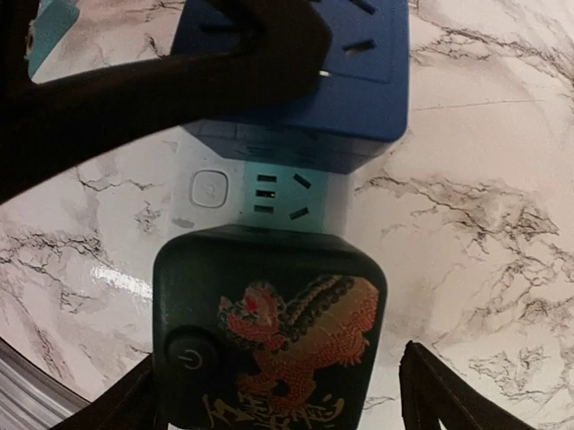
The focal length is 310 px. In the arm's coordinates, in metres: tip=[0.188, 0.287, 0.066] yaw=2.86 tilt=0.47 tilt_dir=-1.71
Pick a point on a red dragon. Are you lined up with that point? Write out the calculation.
Red dragon: at (269, 331)
Spot straight below the gripper: (283, 369)
Gap right in the image ≈ -0.001 m
Gap up in the image ≈ 0.026 m
Image right, in the arm's axes = (cos(yaw), sin(yaw)) = (cos(2.86), sin(2.86)) = (-0.961, 0.278)
Image up, in the arm's axes = (-sin(yaw), cos(yaw)) = (-0.278, -0.961)
Move = gap right × image right + gap up × image up = -0.001 × (-0.961, 0.278) + 0.026 × (-0.278, -0.961) = (-0.006, -0.025) m
New position = tip + move = (0.188, 0.287) + (-0.006, -0.025) = (0.182, 0.262) m
Distance to move = √((-0.006)² + (-0.025)²) = 0.026 m
Lined up (within 0.02 m)? 0.026 ≥ 0.02, so no
